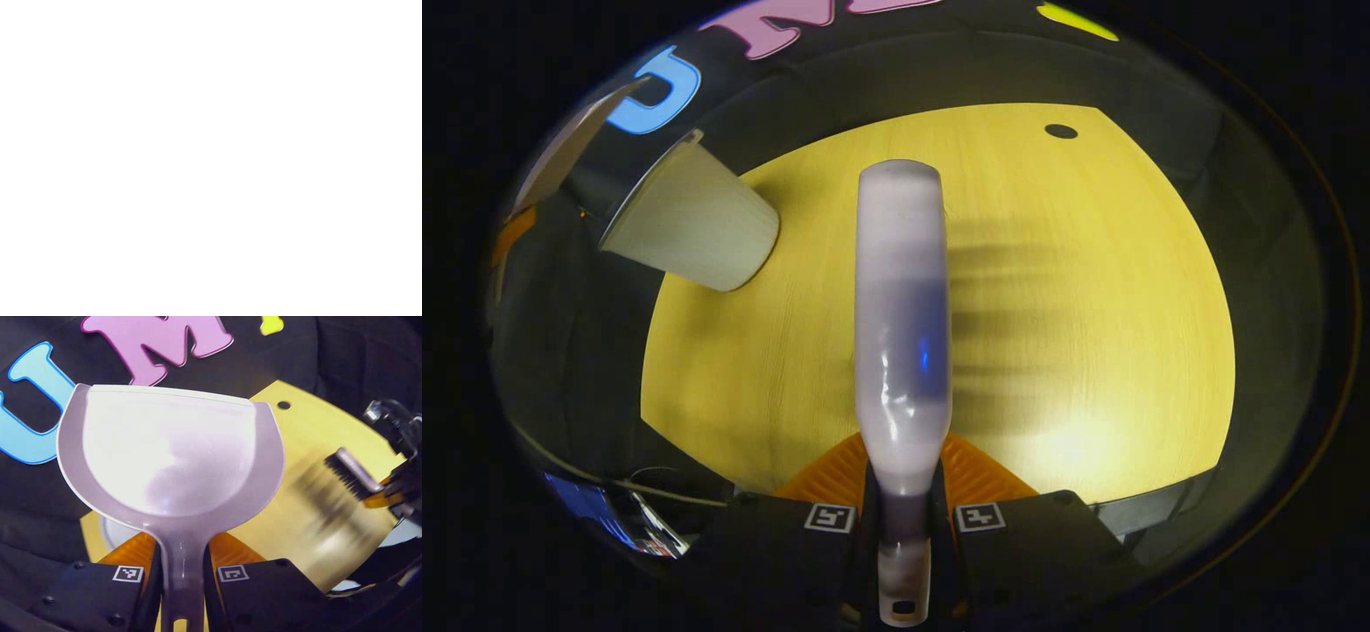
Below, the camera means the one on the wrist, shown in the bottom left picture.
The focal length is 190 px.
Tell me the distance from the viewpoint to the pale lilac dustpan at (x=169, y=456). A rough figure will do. 16 cm.
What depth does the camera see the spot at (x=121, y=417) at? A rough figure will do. 14 cm.
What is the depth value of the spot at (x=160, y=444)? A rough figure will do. 15 cm.
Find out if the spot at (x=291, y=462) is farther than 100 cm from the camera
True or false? False.
